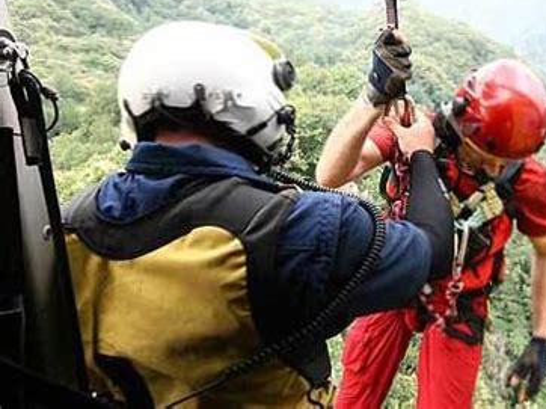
Input: Any idea how wide the red helmet @ column 503, row 109 is, in meters?
Output: 0.23
Input: Any idea how wide the blue jacket sleeve @ column 343, row 251 is, in meters?
Output: 0.21
Input: Say the depth of the black glove @ column 388, row 68. Answer in meters.
Output: 3.39
Input: Which object, the red helmet @ column 503, row 109 or the blue jacket sleeve @ column 343, row 251, has more distance to the camera?
Output: red helmet
